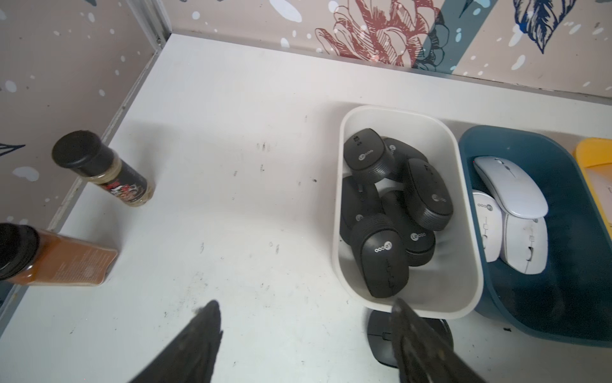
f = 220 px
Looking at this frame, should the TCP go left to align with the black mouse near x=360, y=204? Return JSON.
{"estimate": false}
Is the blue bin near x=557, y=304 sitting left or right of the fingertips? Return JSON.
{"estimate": "right"}
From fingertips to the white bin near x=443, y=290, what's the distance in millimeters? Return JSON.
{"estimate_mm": 242}
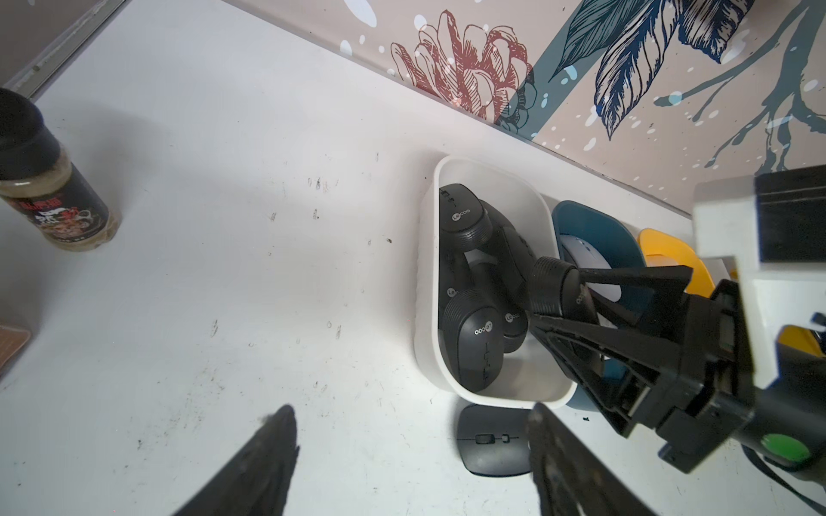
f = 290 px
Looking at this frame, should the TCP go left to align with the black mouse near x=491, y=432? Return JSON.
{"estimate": false}
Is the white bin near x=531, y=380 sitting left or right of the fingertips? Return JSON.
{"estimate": "right"}
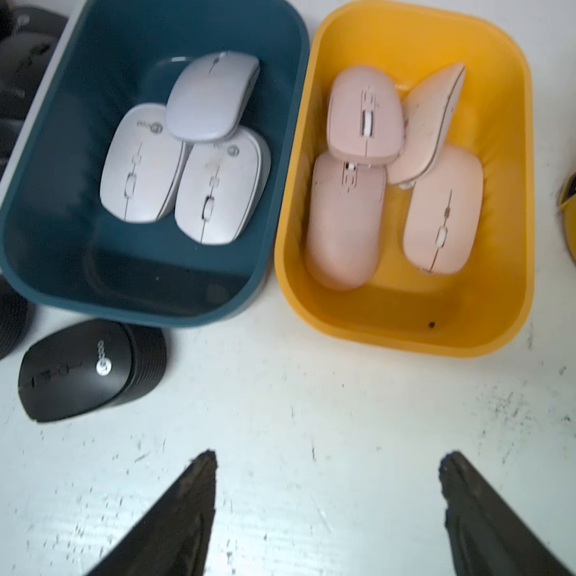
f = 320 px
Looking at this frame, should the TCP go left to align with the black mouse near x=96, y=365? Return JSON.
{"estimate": true}
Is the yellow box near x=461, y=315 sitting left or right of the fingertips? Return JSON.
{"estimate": "right"}
